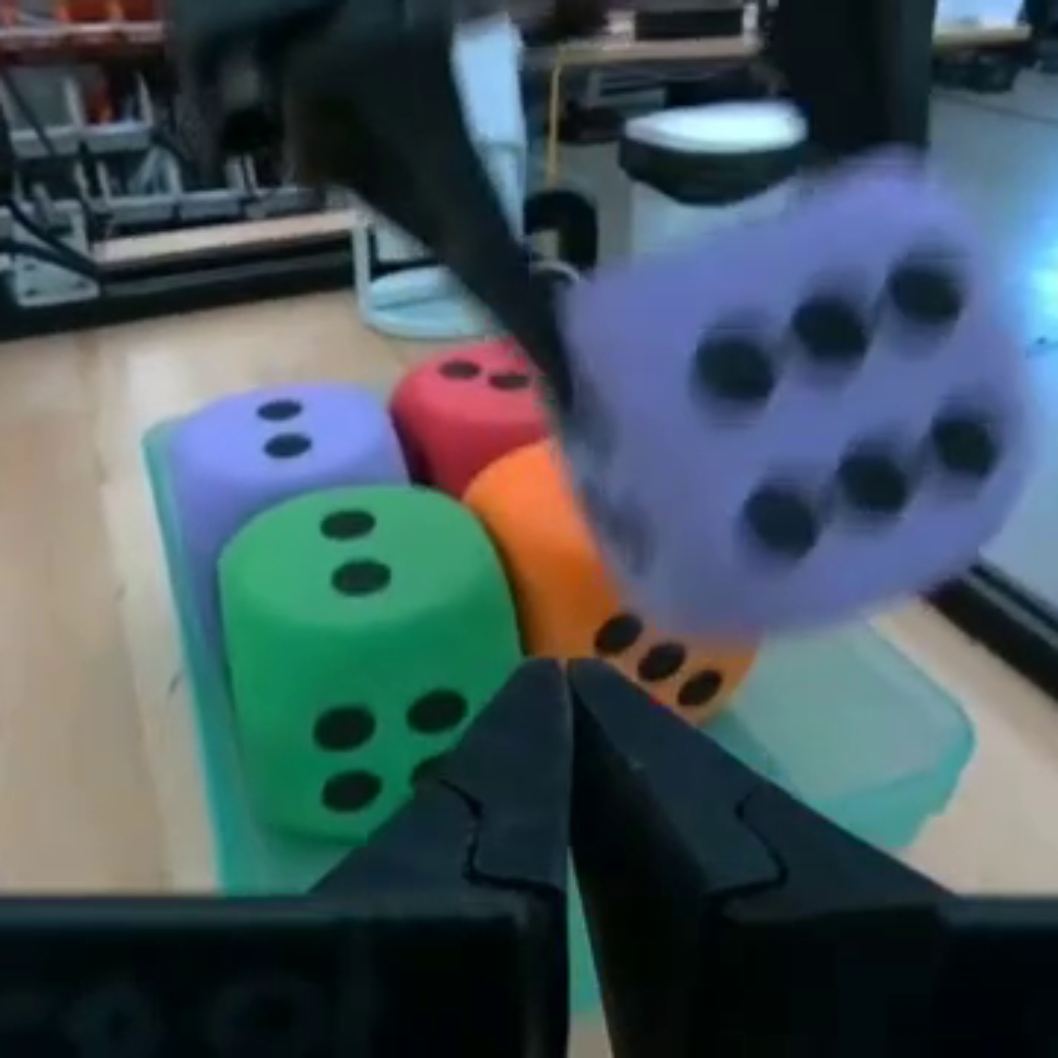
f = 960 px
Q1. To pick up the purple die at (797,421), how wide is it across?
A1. 8.6 centimeters

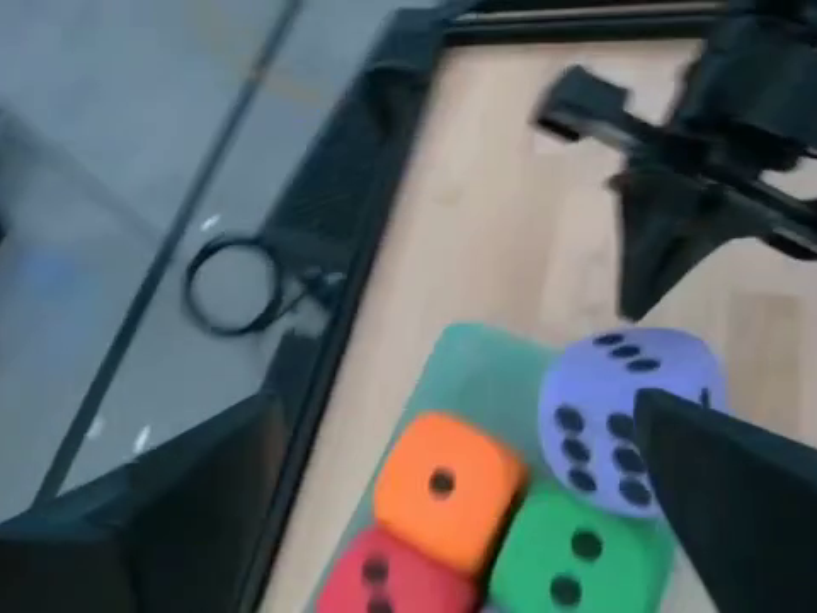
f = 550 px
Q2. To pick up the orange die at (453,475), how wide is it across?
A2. 7.9 centimeters

